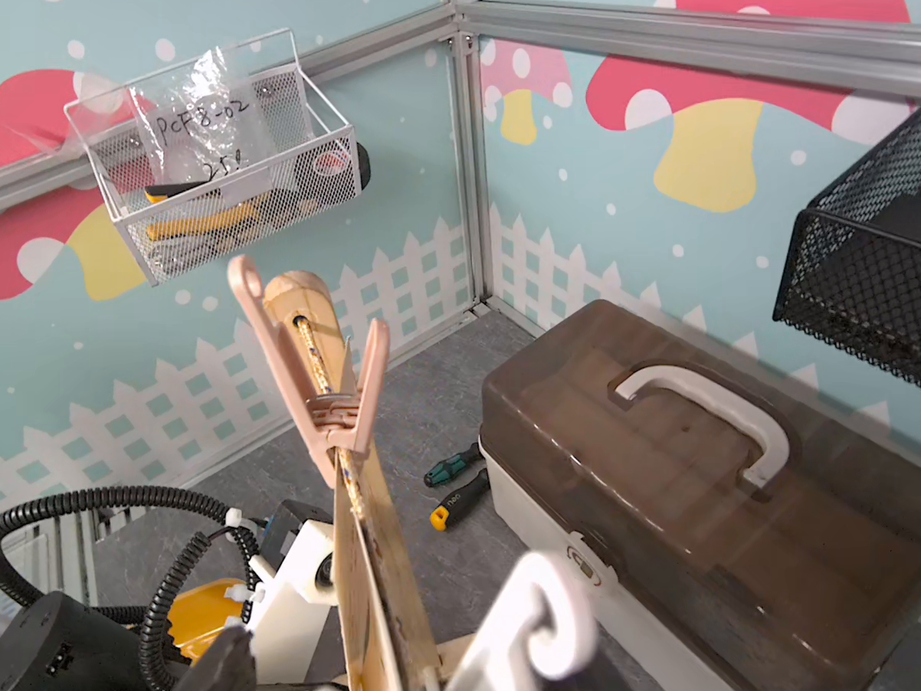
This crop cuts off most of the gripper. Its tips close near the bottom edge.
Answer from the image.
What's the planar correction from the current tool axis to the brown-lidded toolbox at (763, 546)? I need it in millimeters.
Move 241 mm to the right and 156 mm down.
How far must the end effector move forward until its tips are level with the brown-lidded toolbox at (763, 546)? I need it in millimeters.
Looks like 193 mm.
